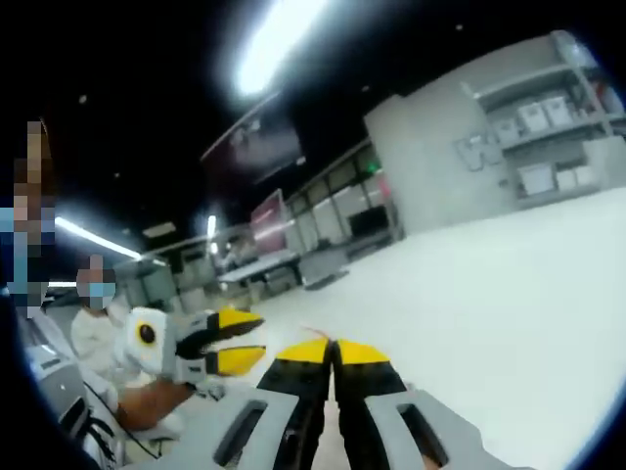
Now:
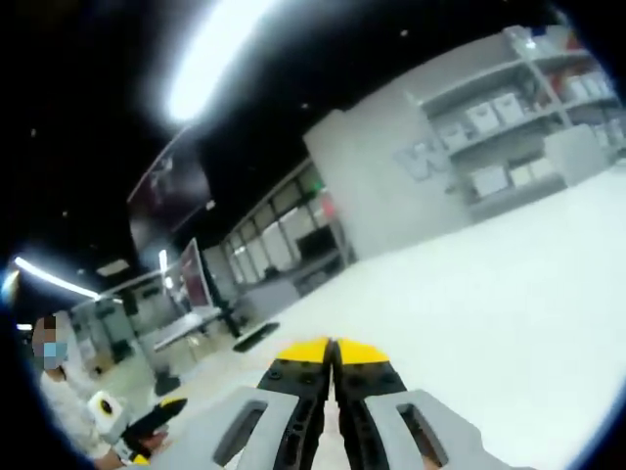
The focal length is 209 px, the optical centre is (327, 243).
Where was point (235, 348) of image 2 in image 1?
[304, 288]
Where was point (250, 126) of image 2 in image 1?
[312, 104]
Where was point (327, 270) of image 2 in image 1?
[378, 244]
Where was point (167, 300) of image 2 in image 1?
[209, 264]
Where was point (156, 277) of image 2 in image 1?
[201, 242]
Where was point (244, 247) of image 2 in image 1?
[294, 220]
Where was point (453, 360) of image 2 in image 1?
[502, 280]
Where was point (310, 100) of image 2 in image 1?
[371, 83]
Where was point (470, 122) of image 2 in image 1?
[522, 121]
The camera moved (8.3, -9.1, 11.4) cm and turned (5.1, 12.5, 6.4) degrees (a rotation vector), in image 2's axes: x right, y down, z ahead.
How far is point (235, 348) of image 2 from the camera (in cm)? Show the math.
In image 1: (304, 288)
Lens distortion: too large to triangulate
Depth by eye ≈ 54.9 cm
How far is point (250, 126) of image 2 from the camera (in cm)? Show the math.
In image 1: (312, 104)
Lens distortion: too large to triangulate
Depth by eye ≈ 236.4 cm
